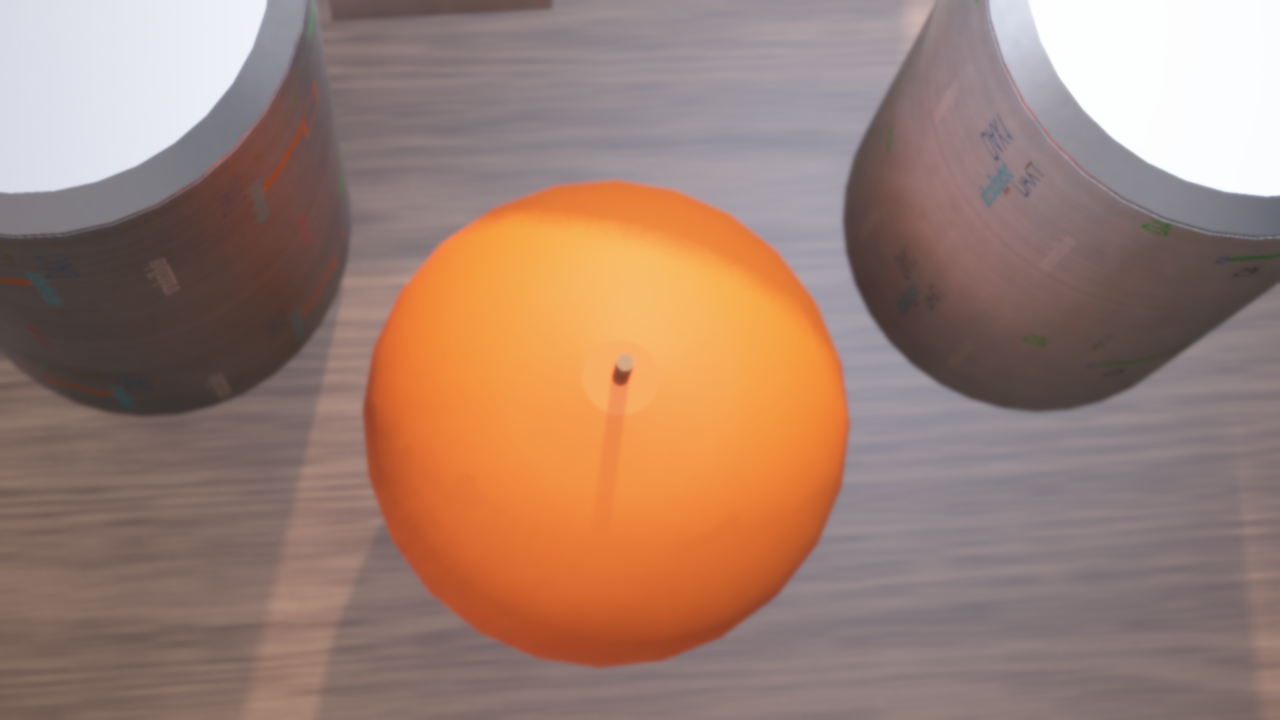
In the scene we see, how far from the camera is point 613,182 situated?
354mm

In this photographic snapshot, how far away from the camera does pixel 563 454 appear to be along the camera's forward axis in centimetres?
32.6

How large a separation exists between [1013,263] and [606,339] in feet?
0.19

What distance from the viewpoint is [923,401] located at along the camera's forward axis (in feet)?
1.32

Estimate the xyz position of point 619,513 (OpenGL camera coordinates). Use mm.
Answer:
(-3, -22, -327)

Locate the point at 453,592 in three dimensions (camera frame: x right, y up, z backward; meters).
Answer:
(-0.028, -0.034, -0.345)

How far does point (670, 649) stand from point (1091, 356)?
0.256 ft

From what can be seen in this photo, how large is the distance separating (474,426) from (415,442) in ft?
0.04

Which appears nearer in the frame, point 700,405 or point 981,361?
point 700,405

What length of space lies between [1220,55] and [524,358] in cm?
10.4

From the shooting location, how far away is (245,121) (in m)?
0.28

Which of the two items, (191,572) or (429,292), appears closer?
(429,292)

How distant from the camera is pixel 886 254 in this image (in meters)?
0.37

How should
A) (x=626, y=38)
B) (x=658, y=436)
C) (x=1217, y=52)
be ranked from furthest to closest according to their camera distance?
(x=626, y=38)
(x=658, y=436)
(x=1217, y=52)

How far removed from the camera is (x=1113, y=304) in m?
0.33

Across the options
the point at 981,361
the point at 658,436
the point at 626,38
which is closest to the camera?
the point at 658,436

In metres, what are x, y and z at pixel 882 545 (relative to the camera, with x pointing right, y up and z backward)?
(0.041, -0.031, -0.395)

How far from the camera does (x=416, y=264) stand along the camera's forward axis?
1.312 ft

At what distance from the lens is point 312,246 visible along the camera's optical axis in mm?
351

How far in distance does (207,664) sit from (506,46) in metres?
0.12

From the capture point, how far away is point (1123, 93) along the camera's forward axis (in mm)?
286

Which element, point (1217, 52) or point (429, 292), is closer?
point (1217, 52)

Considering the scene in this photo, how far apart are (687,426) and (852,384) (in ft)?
0.26
